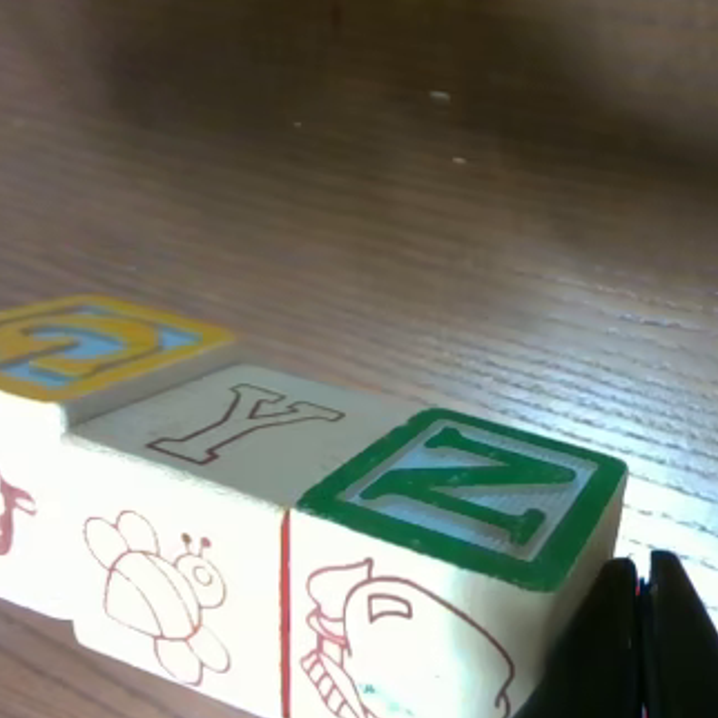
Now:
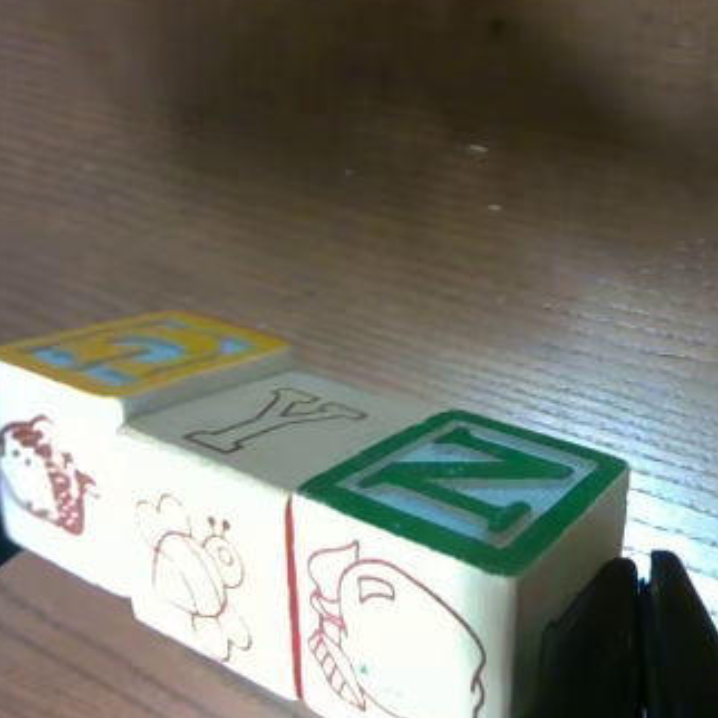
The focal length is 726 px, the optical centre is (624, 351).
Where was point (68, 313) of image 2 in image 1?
[3, 285]
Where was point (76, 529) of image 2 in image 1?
moved
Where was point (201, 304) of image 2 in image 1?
[145, 273]
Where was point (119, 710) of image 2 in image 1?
[74, 708]
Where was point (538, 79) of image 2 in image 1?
[504, 15]
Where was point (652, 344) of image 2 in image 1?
[633, 310]
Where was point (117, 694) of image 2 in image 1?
[71, 692]
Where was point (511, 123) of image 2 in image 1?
[475, 66]
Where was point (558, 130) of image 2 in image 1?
[527, 73]
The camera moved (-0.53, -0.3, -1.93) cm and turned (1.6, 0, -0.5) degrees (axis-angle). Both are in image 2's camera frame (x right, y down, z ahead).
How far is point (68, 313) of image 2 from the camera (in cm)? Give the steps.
Match in image 1: (3, 285)
Lens distortion: too large to triangulate
Depth by eye ≈ 25.4 cm
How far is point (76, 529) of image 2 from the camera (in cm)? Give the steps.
Match in image 1: it moved, so can't triangulate
Depth by eye ≈ 10.1 cm
